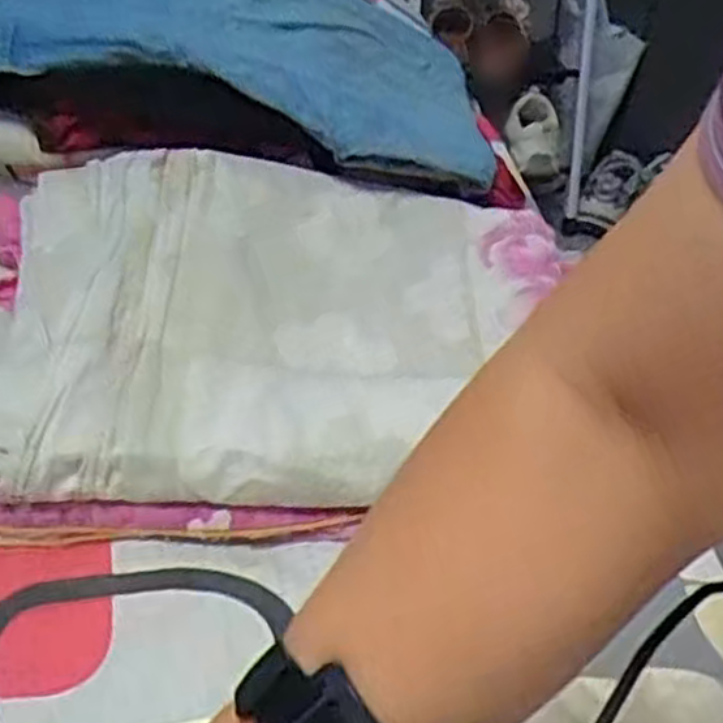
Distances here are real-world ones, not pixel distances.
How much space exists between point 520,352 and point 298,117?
0.466 metres

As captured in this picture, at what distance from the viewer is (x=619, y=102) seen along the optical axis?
2.054 m

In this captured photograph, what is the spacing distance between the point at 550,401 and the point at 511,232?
449 millimetres

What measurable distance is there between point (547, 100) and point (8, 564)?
1585 mm

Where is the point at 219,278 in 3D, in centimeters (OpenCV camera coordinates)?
(-9.7, -5.7, 63.3)

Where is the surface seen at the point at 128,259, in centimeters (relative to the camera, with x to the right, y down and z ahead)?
(-15.7, -6.8, 62.5)

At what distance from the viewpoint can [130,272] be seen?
61.9 cm

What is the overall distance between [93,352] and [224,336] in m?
0.086

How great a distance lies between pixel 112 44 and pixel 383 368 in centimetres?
32.8

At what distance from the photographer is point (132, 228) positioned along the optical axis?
25.57 inches

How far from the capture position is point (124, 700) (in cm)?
48.4

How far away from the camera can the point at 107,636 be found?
50.9 centimetres

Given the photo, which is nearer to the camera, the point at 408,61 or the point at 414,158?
the point at 414,158

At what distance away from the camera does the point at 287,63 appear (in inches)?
29.21

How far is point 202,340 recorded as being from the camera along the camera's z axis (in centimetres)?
60.7

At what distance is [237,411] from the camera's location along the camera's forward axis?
0.578 metres

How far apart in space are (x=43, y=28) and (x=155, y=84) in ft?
0.352

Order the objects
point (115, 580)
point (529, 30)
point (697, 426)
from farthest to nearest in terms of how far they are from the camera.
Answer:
1. point (529, 30)
2. point (115, 580)
3. point (697, 426)

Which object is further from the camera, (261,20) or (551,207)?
(551,207)

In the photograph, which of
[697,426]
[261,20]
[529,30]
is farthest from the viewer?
[529,30]

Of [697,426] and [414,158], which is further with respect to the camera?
[414,158]

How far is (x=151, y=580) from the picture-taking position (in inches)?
21.03

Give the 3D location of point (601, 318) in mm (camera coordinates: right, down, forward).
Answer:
(72, -13, 279)
